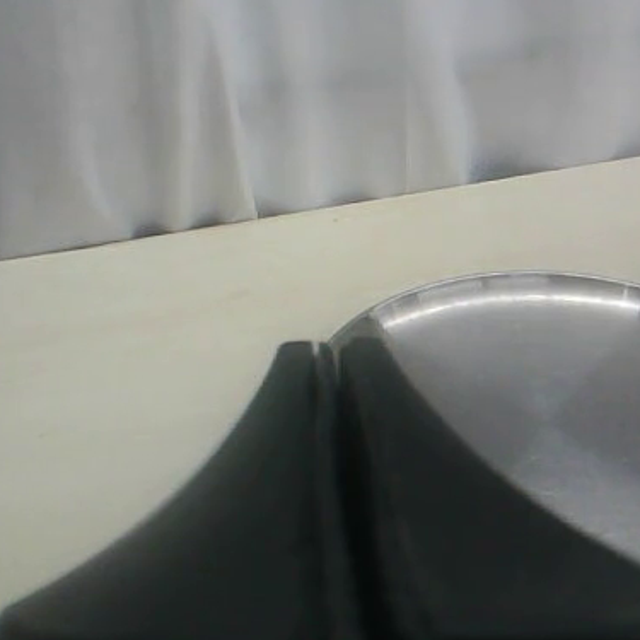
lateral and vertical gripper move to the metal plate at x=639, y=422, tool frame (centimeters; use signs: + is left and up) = (-15.0, -16.9)
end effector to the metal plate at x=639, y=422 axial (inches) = 9.9
